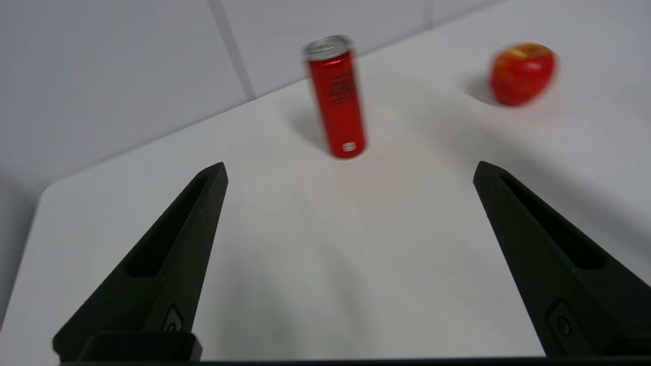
> how far is it the apple near (525, 62) to the can near (328, 56)
around 0.257 m
> How wide must the gripper open to fit around the can?
around 0.049 m
> What does the can measure lengthwise?
around 0.151 m
> Checking: how far is the apple from my camera right now?
around 0.409 m
